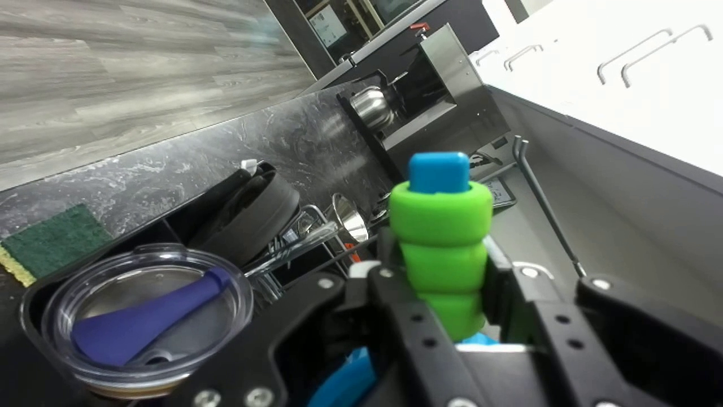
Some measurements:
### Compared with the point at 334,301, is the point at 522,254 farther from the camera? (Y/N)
Y.

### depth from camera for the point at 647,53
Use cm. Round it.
57 centimeters.

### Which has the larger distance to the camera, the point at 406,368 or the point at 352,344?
The point at 352,344.

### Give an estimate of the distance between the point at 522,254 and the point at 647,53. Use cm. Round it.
56 centimeters.

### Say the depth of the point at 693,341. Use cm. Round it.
10 centimeters.

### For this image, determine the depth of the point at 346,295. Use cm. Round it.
12 centimeters.

